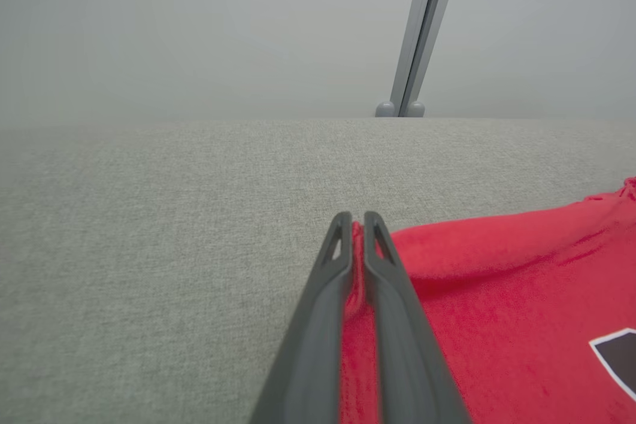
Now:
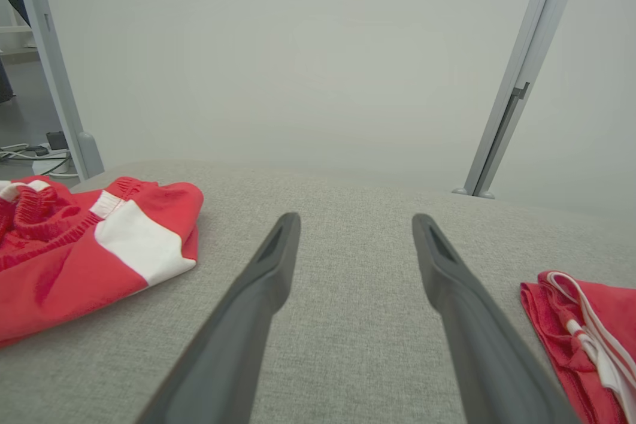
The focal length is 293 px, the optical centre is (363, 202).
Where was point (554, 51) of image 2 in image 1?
out of view
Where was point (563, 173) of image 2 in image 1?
[496, 70]
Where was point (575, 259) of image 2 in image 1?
[542, 194]
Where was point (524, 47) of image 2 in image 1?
out of view
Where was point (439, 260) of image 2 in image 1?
on the gripper
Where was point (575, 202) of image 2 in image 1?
[508, 102]
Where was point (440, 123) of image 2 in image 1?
[350, 18]
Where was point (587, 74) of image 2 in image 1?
out of view
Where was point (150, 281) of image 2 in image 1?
out of view
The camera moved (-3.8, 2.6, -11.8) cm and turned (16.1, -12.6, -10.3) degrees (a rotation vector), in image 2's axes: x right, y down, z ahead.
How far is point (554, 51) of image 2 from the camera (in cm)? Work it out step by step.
Match in image 1: out of view, so can't triangulate
Depth ≈ 56.5 cm
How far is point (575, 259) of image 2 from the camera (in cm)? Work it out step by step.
Match in image 1: (542, 194)
Lens distortion: small
With the camera's turn undone = (542, 194) rotated by (-16.1, 12.6, 10.3) degrees = (650, 333)
Shift in x = 650 - 575 = 75 px
Pixels from centre = 650 - 363 = 287 px
Depth = (focal length × move right - pixels from centre × move ahead) / shift = (293 × (-3.8) - 287 × (-11.8)) / 75 = (-1113.4 - (-3386.6)) / 75 = 2273.2 / 75 = 30.3 cm
